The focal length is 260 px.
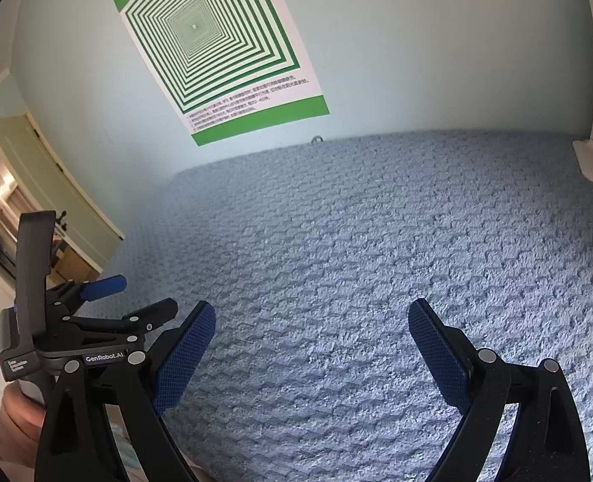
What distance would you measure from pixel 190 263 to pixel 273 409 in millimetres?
342

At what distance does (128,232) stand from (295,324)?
0.76 m

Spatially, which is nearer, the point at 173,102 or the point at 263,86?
the point at 263,86

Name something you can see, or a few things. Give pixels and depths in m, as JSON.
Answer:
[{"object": "green poster", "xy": [224, 56], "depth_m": 0.505}]

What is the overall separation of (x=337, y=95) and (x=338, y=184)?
220mm

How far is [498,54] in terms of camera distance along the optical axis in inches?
10.78

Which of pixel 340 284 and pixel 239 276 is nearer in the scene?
pixel 340 284

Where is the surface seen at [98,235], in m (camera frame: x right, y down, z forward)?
(-1.669, -0.031, 1.710)

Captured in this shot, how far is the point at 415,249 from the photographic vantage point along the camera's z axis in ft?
1.04

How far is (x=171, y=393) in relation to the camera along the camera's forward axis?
0.07 meters

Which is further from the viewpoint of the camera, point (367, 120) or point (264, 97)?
point (264, 97)

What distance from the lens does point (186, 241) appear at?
1.839 feet

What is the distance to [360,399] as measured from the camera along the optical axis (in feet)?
0.74

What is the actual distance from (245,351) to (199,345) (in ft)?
0.83

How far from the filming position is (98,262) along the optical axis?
1.58 m

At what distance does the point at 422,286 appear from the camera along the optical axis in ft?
0.92

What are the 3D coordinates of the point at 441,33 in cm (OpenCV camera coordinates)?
(25.9, -38.1, 30.4)

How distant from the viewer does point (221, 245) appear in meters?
0.49
